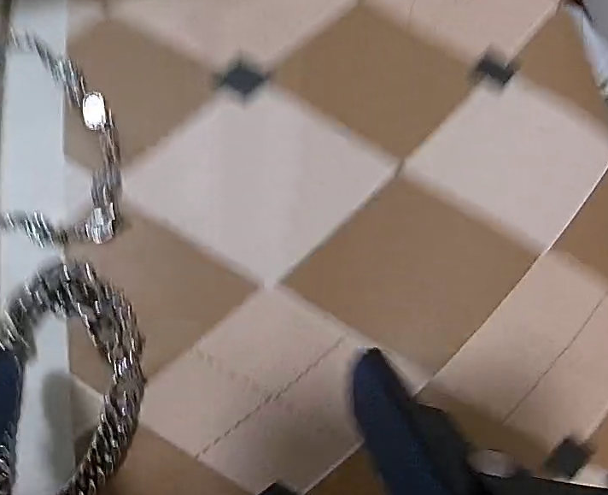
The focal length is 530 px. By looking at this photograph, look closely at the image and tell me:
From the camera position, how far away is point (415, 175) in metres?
0.150

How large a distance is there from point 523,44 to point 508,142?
0.040 m

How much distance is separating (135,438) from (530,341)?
11.1cm

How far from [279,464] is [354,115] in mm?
98

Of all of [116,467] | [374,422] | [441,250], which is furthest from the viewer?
[441,250]

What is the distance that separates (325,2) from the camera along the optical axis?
0.157 meters

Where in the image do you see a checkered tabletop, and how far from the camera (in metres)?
(358, 166), 0.148 metres

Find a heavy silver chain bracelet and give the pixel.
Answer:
(114, 388)

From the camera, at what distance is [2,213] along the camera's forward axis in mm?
130

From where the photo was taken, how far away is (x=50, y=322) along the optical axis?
0.127 meters

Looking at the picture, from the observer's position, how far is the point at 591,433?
13.4 centimetres

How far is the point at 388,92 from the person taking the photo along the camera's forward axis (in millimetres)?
154

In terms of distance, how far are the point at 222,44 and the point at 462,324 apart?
10.6 centimetres

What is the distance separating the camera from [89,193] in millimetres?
135

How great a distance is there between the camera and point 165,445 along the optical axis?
12.7 centimetres

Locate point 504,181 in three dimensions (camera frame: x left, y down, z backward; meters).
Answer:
(-0.062, -0.019, -0.152)

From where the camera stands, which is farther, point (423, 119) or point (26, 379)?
point (423, 119)

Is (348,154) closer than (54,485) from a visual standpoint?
No

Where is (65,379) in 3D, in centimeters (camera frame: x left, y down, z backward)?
(6.1, 3.6, -12.5)

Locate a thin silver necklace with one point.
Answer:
(102, 220)
